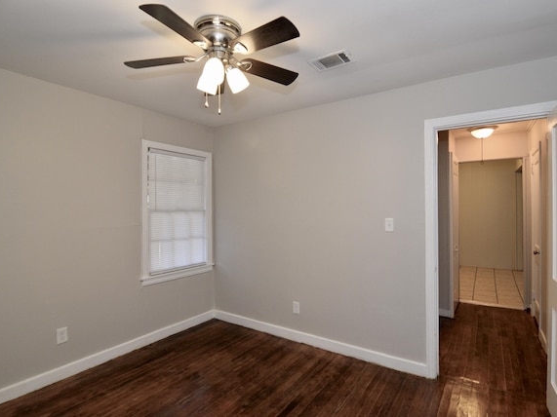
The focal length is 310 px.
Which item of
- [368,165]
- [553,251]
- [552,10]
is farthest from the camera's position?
[368,165]

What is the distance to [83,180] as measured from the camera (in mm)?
2934

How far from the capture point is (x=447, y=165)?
13.3ft

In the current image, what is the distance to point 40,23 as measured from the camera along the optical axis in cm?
184

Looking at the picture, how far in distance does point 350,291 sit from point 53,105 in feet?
10.4

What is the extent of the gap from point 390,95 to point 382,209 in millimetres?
1048

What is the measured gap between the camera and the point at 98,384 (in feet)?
8.74

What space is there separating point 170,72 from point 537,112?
2792mm

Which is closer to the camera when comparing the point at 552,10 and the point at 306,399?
the point at 552,10

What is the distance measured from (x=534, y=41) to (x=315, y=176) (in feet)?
6.49

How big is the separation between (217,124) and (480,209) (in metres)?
6.30

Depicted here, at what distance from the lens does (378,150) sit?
2.85m

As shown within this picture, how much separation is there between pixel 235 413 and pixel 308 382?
2.19 ft

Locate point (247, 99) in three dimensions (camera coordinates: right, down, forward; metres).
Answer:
(-0.31, -1.09, 3.10)

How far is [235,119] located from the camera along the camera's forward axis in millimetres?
3786

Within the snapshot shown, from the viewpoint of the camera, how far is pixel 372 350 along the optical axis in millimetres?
2899

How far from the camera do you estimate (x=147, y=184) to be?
3.44 m

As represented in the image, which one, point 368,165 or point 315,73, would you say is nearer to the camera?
point 315,73

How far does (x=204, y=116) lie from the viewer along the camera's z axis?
12.0ft

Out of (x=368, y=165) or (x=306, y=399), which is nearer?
(x=306, y=399)

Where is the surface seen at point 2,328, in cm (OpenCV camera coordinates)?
(-211, 92, 246)

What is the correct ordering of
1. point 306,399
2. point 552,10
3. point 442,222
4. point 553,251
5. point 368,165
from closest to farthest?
point 552,10, point 553,251, point 306,399, point 368,165, point 442,222

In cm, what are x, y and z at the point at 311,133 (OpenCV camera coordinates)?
(36, -79, 327)
